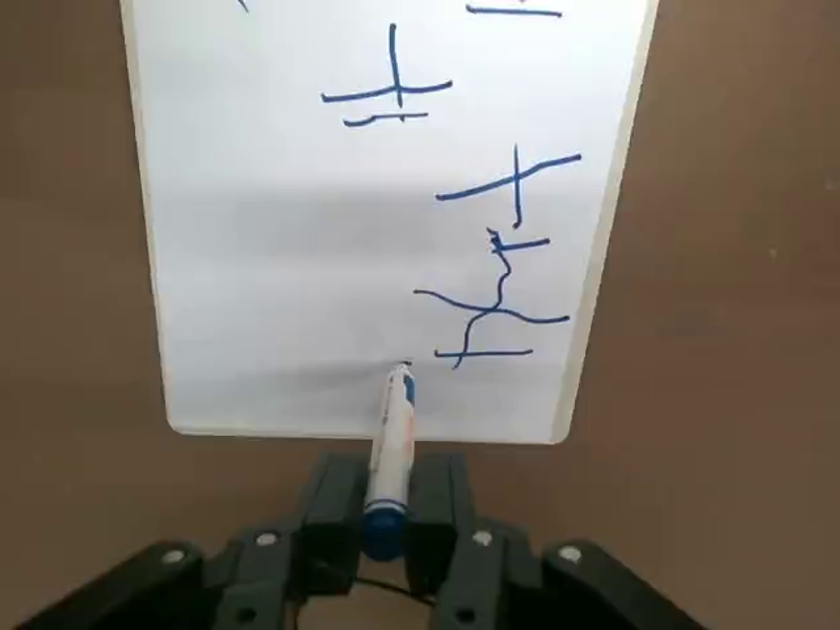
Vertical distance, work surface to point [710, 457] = 0.0 cm
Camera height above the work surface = 24.3 cm
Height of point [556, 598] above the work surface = 17.8 cm
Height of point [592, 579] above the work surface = 18.1 cm
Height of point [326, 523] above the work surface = 15.9 cm
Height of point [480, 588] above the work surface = 18.3 cm
